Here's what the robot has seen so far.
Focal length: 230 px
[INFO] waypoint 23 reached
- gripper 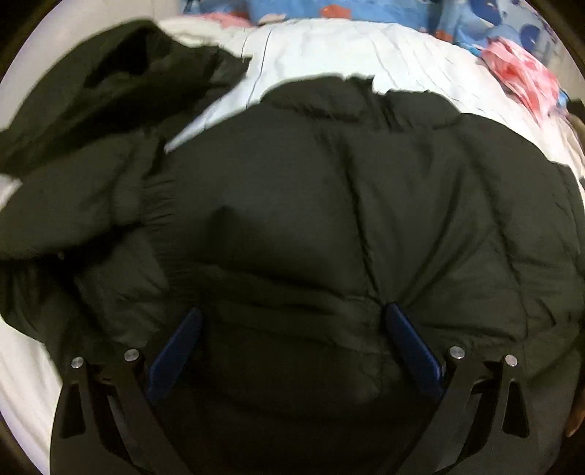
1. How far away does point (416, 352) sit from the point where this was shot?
0.081 m
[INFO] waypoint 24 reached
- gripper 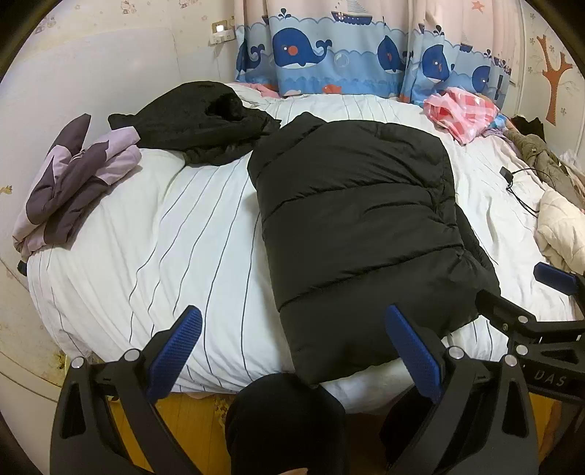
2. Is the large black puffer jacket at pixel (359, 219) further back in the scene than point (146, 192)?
No
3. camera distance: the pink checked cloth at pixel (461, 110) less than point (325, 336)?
No
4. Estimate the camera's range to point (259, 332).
0.340 m
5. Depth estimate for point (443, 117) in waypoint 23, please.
0.175 m
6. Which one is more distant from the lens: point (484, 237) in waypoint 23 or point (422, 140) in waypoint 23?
Point (422, 140) in waypoint 23
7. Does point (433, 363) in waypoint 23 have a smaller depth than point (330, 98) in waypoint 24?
Yes
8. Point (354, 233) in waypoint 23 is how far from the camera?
0.129 m
